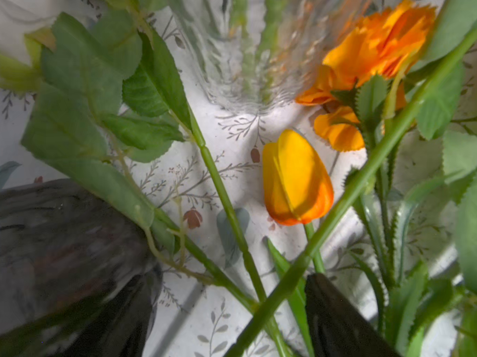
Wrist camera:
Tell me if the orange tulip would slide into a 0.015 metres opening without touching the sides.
no
